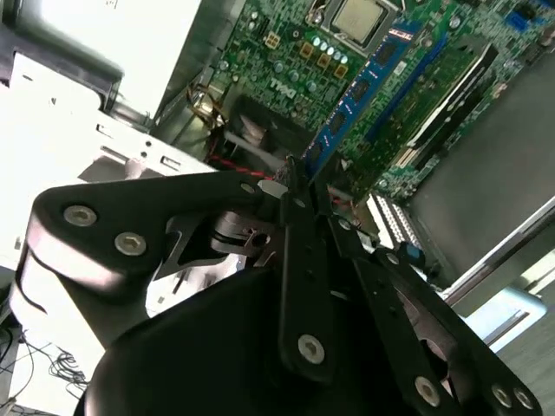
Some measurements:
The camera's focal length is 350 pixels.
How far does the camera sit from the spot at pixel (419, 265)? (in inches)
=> roughly 10.0 inches
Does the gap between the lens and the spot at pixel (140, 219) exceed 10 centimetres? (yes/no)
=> no
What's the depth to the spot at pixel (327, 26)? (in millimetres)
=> roughly 292 millimetres
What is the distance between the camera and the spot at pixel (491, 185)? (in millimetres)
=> roughly 288 millimetres
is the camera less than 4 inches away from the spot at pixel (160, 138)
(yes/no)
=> no
